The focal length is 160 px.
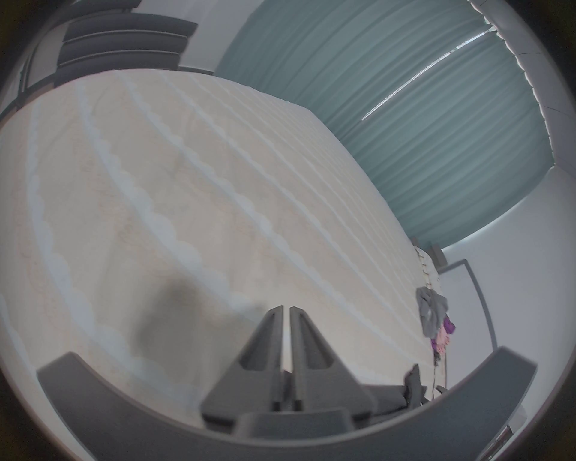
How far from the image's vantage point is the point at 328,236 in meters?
0.244

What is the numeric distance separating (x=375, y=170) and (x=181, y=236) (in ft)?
5.323

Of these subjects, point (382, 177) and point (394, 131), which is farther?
point (382, 177)

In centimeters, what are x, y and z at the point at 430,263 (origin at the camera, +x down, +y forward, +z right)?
(28.8, 104.5, 123.7)

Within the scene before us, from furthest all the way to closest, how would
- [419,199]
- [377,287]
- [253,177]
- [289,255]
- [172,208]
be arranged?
1. [419,199]
2. [377,287]
3. [253,177]
4. [289,255]
5. [172,208]

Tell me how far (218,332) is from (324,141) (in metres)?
0.732

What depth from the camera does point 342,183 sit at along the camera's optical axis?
444 mm

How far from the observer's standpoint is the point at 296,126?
0.462 meters

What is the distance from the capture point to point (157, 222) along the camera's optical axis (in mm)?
96

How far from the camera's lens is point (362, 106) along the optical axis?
1.060 metres

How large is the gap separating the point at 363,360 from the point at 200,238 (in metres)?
0.259

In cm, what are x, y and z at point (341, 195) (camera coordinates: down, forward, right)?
(-8.6, 37.5, 13.4)

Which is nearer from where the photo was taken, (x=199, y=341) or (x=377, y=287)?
(x=199, y=341)

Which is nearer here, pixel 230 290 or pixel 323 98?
pixel 230 290

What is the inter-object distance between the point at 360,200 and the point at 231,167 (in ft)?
1.446

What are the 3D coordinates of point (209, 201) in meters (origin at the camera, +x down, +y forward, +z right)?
(-0.027, 0.136, -0.074)

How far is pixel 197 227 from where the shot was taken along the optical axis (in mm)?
119

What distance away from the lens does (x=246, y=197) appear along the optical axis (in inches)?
6.69

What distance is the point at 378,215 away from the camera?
1.947ft

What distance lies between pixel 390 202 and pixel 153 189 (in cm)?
178.5

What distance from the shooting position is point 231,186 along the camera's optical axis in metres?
0.163

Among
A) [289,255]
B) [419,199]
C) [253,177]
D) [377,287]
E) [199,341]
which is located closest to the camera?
[199,341]

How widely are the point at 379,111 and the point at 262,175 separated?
1.506 metres
